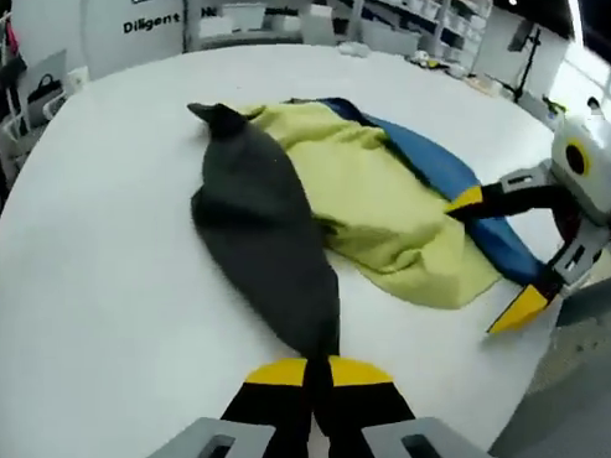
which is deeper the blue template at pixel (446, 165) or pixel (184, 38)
Probably pixel (184, 38).

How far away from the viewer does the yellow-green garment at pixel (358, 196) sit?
It's about 22.5cm away.

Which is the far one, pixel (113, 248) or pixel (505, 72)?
It would be pixel (505, 72).

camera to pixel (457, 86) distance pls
Roughly 93.7cm from the viewpoint.

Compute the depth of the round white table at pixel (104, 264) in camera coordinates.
The round white table at pixel (104, 264) sits about 16.7cm away.

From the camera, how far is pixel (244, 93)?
It's about 42.3cm away.

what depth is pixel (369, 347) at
15.4cm, roughly.

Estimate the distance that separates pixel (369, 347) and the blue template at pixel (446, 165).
Somewhere around 24.2cm.

